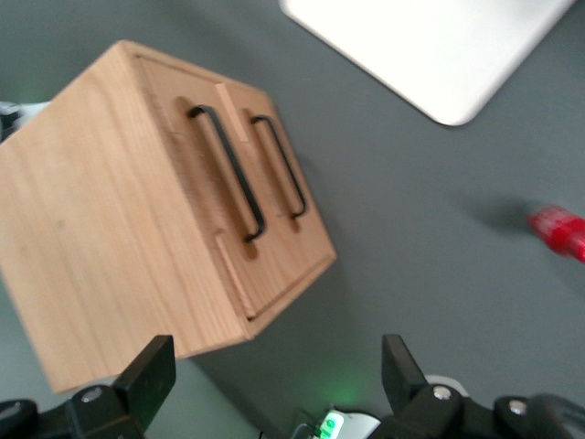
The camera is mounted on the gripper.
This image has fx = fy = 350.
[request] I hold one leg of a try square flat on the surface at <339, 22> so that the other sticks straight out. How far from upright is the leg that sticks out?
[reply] 1°
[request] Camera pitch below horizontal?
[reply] 65°
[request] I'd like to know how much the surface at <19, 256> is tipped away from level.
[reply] 0°
